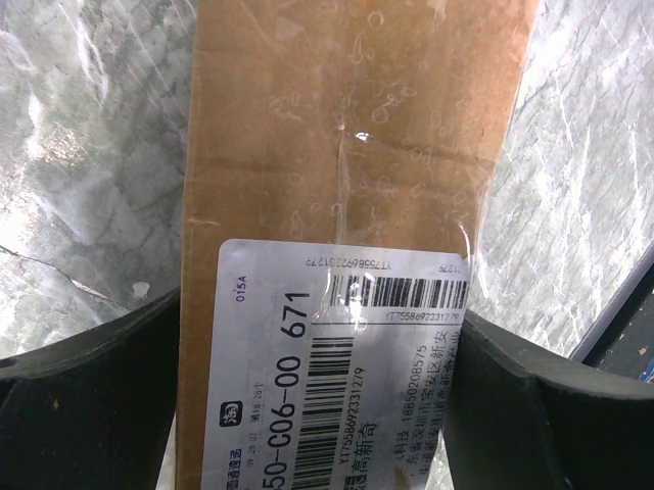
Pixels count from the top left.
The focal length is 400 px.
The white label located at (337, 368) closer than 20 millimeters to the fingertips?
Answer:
no
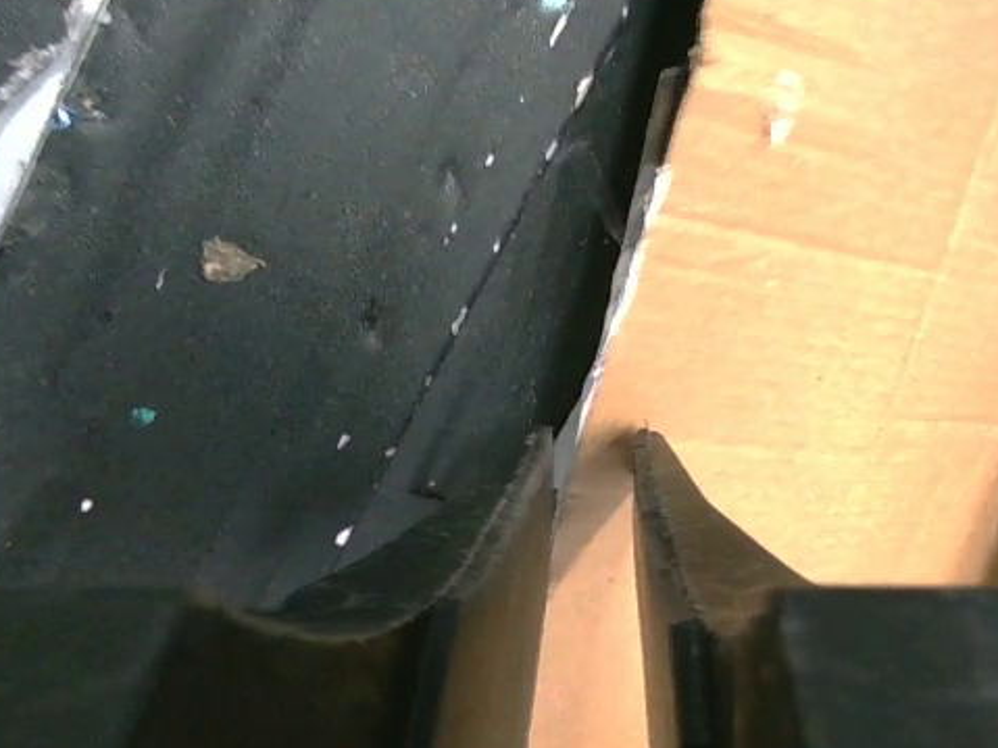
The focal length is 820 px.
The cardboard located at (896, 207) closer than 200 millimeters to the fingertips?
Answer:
yes
